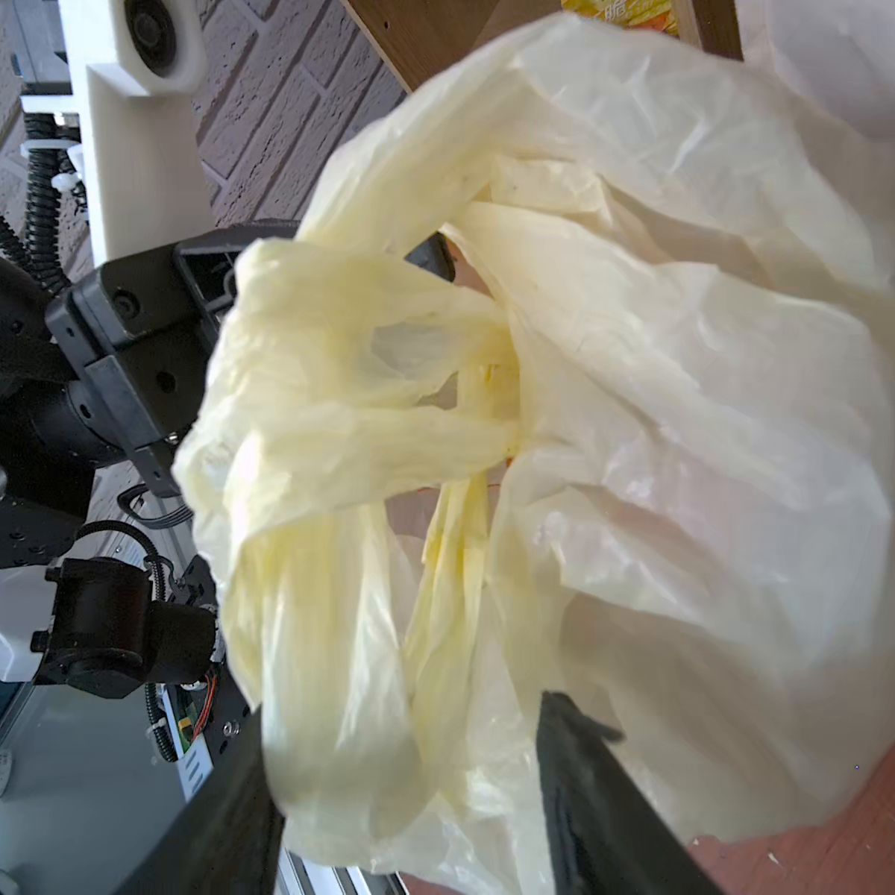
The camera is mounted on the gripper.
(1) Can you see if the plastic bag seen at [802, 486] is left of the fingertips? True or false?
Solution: false
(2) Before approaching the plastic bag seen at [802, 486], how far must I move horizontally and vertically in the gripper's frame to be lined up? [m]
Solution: right: 0.068, up: 0.041
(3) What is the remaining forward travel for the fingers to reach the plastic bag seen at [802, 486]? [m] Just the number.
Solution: 0.011
